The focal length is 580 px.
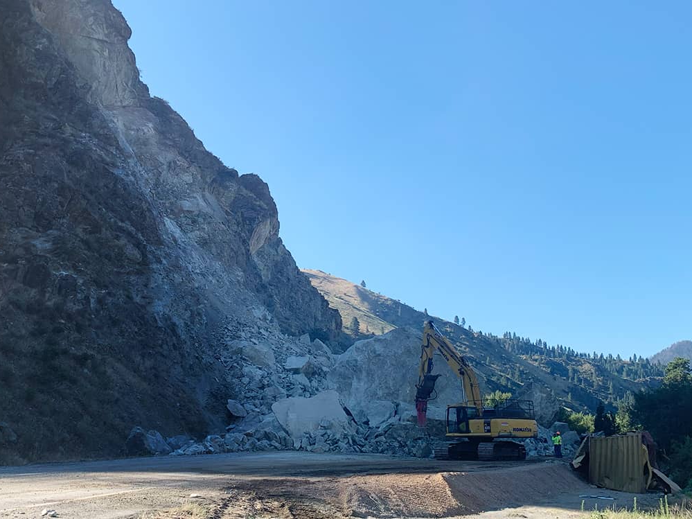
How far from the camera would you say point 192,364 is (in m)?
34.4

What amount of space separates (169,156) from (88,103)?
12.6m

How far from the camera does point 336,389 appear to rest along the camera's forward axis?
39.9 metres

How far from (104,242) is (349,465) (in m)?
22.4

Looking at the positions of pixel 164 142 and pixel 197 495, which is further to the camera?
pixel 164 142

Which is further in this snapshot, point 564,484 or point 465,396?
point 465,396

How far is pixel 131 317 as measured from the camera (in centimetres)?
3205

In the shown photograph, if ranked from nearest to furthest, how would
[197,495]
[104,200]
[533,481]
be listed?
1. [197,495]
2. [533,481]
3. [104,200]

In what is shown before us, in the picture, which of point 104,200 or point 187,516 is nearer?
point 187,516

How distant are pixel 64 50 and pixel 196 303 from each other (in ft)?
78.7

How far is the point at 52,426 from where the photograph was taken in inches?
872

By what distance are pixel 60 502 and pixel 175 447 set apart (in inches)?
696

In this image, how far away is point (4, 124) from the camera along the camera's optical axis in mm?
34621

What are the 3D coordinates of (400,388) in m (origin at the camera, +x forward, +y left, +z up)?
(40.18, -3.73, -8.88)

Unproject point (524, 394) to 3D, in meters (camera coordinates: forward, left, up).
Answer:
(48.68, -14.99, -11.33)

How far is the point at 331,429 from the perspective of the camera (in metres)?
29.9

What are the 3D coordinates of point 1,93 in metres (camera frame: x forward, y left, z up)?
(36.40, 21.19, 10.23)

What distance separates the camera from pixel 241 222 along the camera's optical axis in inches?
2566

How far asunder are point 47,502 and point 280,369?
31632 mm

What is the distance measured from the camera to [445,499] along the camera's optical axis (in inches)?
467

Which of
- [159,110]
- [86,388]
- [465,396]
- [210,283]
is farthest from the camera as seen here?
[159,110]

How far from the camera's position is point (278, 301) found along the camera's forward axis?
72052mm

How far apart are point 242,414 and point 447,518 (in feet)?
75.4
